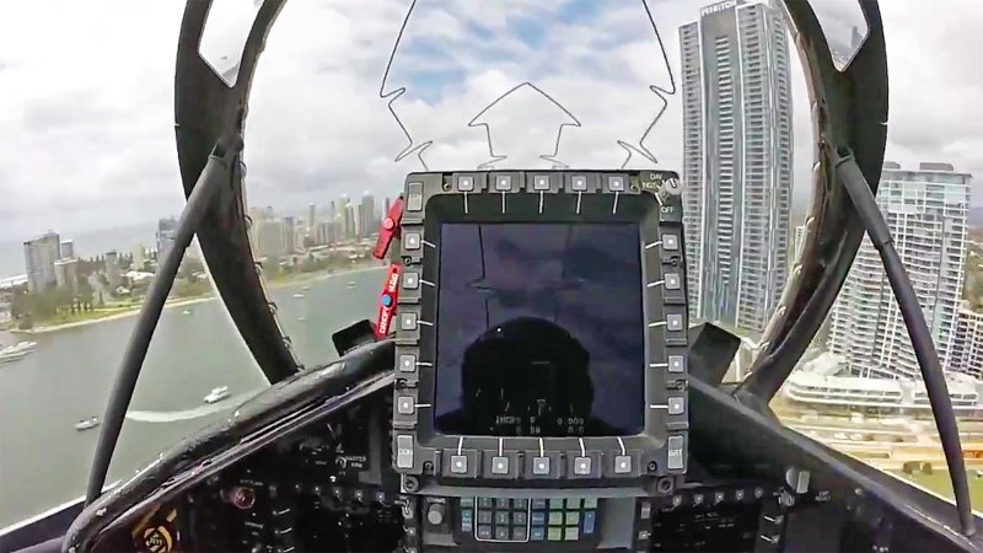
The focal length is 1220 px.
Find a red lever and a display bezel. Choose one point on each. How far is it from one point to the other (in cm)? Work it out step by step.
Red lever: at (387, 301), depth ~ 98.5 cm
Display bezel: at (541, 208), depth ~ 86.7 cm
Difference across the image ~ 13.8 cm
Depth difference = 98.5 - 86.7 = 11.8 cm
Total distance = sqrt(difference across the image**2 + depth difference**2) = sqrt(13.8**2 + 11.8**2) = 18.2 cm
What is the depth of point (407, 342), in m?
0.852
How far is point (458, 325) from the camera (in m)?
0.873
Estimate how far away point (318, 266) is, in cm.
105.0
